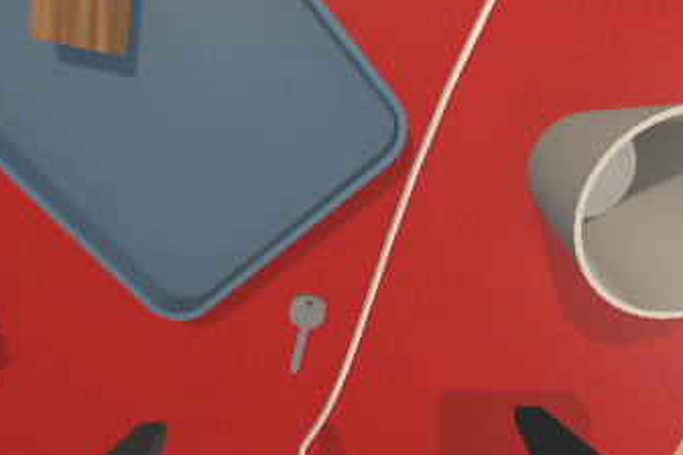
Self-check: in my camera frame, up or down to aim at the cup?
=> Shift up.
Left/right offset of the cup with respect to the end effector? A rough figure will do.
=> 172 millimetres to the right, approximately.
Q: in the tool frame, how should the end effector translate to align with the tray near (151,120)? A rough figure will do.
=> Needs 98 millimetres to the left and 65 millimetres up to point at the tray.
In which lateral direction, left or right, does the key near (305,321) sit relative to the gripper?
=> left
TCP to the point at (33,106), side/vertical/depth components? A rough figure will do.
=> 158 millimetres to the left, 73 millimetres up and 171 millimetres forward to reach the point at (33,106).
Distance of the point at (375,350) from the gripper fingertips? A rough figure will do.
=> Around 194 millimetres to the point at (375,350).
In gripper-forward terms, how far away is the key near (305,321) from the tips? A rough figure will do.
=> I'd say 173 millimetres.
